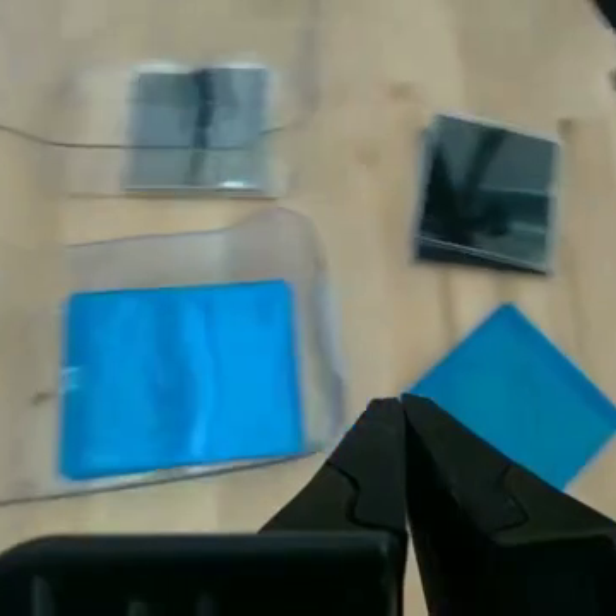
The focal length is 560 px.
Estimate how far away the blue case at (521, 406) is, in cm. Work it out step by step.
Actual size: about 13.7 cm
Endpoints: (458, 344), (582, 467)
Apparent size = sqrt((582 - 458)^2 + (467 - 344)^2) = 175 px
Distance = focal length * actual size / apparent size = 560 * 13.7 / 175 = 43.8 cm
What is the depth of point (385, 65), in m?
0.568
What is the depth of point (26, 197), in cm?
48.2
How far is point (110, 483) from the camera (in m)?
0.408
